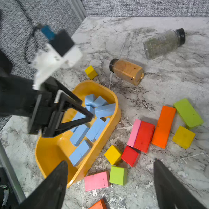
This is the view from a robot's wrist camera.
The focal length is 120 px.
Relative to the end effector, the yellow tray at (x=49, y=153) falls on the left.
